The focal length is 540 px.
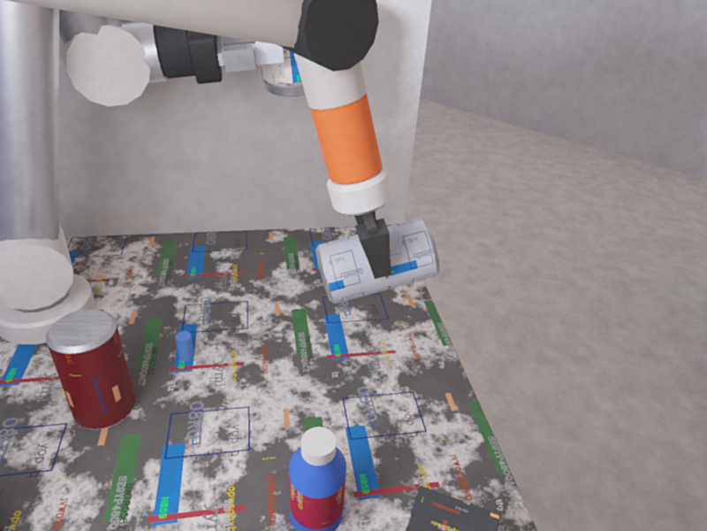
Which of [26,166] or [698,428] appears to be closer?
[26,166]

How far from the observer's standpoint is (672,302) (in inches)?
80.28

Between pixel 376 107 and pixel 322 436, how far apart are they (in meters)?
0.566

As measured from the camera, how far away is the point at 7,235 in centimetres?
63.7

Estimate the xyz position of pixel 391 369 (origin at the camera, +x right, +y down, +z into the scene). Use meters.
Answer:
(0.049, 0.133, 0.697)

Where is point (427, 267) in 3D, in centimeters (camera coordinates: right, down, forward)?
(7.6, 0.2, 56.4)

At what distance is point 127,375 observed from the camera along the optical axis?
597mm

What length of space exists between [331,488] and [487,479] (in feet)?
0.627

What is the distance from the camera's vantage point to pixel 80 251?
0.874 m

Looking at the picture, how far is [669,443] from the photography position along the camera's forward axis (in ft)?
4.910

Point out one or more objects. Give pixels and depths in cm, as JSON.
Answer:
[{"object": "cylinder", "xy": [184, 346], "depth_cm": 67.4}, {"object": "bottle", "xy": [317, 482], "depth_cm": 46.7}, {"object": "can", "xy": [92, 367], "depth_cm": 54.5}]

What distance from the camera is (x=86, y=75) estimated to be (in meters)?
0.632

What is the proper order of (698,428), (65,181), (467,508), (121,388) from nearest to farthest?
(467,508)
(121,388)
(65,181)
(698,428)

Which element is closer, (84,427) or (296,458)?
(296,458)

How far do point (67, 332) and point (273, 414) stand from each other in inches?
9.27

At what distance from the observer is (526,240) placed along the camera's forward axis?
7.718 feet

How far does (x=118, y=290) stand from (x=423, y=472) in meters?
0.507

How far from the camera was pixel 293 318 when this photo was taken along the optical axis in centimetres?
76.9
